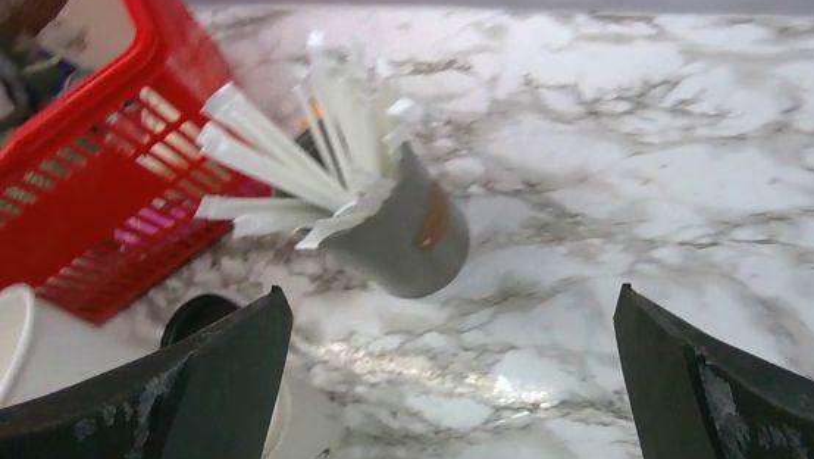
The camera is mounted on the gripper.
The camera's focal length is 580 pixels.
The distance from the gripper fingertips to the red basket at 106,175 is what, in mm?
about 440 mm
